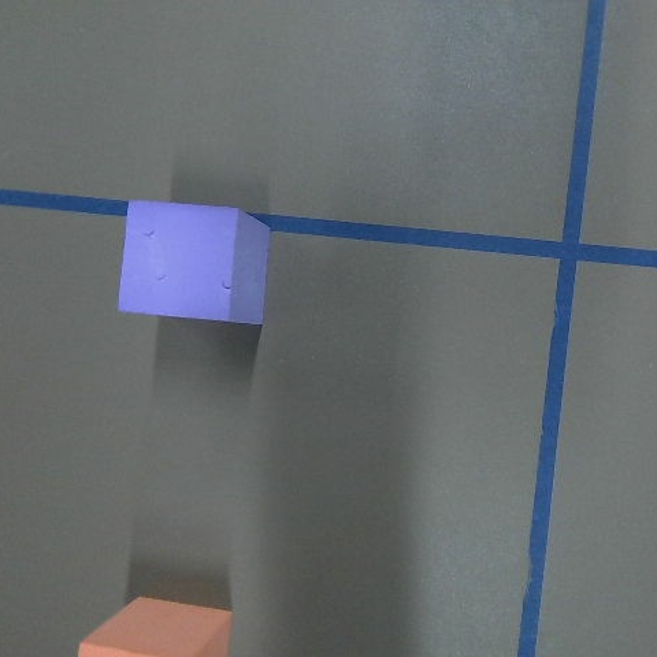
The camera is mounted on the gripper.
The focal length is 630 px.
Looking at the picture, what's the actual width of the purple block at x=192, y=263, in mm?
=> 81 mm or so.
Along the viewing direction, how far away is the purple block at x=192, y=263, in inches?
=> Looks like 13 in.
